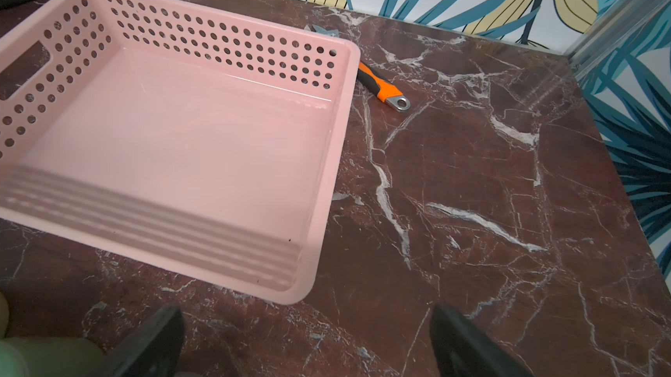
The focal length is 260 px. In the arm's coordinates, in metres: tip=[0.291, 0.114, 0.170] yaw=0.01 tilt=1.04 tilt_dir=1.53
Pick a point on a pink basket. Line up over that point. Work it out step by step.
Pink basket: pixel (162, 145)
Where the gripper would land: (290, 337)
Offset right in the picture ≈ -0.156 m
Offset up in the picture ≈ 0.177 m
Picture right, in the arm's axes = (cos(yaw), sin(yaw)) = (cos(0.01), sin(0.01)) = (1.000, 0.010)
Picture up, in the arm's axes = (-sin(yaw), cos(yaw)) = (-0.010, 1.000)
Move = offset right × picture right + offset up × picture up = -0.156 × (1.000, 0.010) + 0.177 × (-0.010, 1.000) = (-0.158, 0.175) m
New position = tip + move = (0.291, 0.114) + (-0.158, 0.175) = (0.133, 0.289) m
Distance to move = √((-0.158)² + 0.175²) = 0.236 m
Already lined up (within 0.02 m)? 0.236 ≥ 0.02, so no
